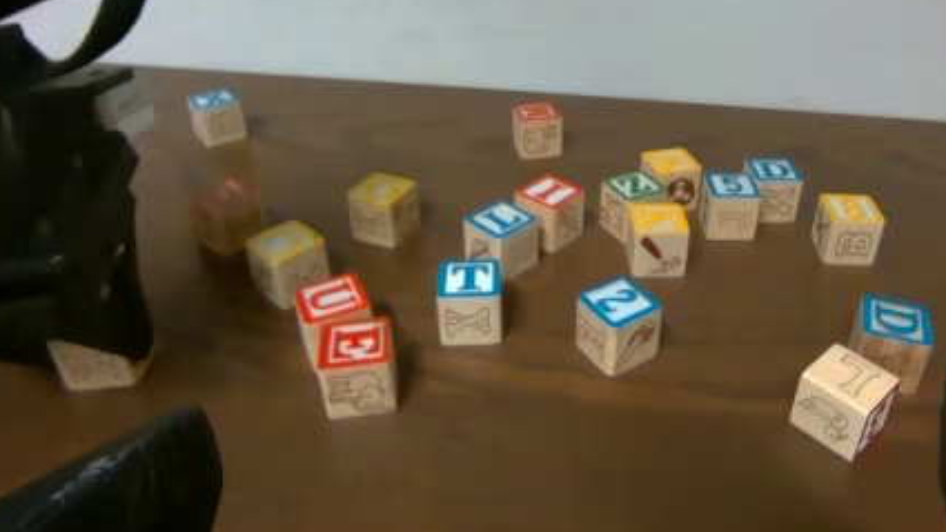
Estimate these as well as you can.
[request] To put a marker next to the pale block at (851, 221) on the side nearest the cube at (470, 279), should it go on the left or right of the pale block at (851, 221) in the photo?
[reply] Left
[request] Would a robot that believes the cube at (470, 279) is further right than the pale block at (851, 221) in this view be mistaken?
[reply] Yes
